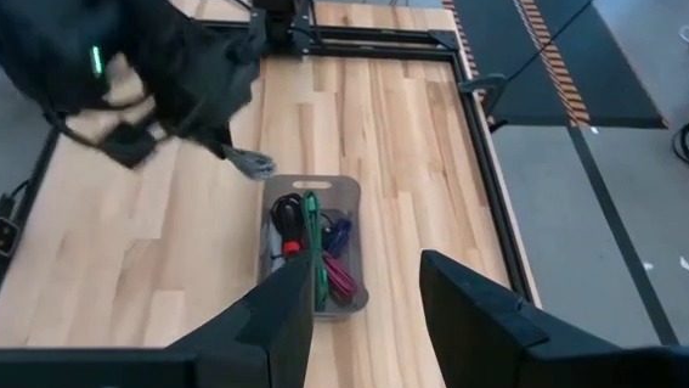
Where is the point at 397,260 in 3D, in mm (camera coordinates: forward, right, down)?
(607, 81, 103)

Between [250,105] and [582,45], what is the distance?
96.13 inches

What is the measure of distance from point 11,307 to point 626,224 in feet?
6.919

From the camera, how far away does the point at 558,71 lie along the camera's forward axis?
88.93 inches

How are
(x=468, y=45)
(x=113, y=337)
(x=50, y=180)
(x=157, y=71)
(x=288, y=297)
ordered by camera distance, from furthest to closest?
(x=468, y=45)
(x=50, y=180)
(x=113, y=337)
(x=157, y=71)
(x=288, y=297)

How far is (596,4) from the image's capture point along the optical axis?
2676mm

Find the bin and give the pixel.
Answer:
(315, 246)

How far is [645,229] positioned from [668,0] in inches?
81.10

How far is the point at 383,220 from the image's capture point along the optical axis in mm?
641

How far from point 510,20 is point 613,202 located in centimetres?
128.8

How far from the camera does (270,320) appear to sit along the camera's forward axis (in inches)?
2.58

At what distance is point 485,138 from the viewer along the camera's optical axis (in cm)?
74.2

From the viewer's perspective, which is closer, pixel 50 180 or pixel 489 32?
pixel 50 180

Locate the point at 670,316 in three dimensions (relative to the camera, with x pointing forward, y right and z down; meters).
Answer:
(1.561, 1.274, 0.481)

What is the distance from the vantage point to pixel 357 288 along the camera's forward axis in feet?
1.779

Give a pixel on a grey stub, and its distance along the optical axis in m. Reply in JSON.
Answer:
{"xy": [250, 162], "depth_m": 0.405}

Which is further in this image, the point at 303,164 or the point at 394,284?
the point at 303,164

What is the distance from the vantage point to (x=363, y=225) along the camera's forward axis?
2.072ft

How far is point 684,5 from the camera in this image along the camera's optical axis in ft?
9.209
